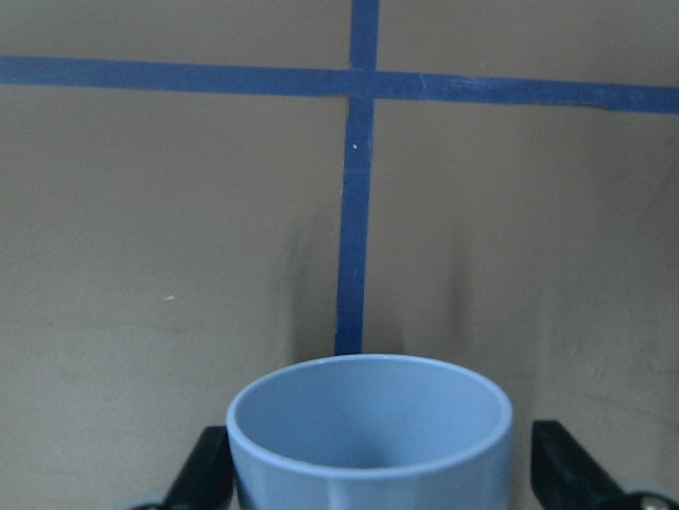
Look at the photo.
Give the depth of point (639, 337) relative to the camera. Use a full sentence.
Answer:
Point (639, 337) lies at roughly 185 mm from the camera.
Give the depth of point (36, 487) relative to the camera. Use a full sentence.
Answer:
Point (36, 487) lies at roughly 182 mm from the camera.
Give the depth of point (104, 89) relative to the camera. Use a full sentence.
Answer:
Point (104, 89) lies at roughly 178 mm from the camera.
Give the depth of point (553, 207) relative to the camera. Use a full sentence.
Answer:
Point (553, 207) lies at roughly 182 mm from the camera.
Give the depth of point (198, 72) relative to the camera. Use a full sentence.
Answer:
Point (198, 72) lies at roughly 178 mm from the camera.
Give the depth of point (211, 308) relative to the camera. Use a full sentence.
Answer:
Point (211, 308) lies at roughly 181 mm from the camera.
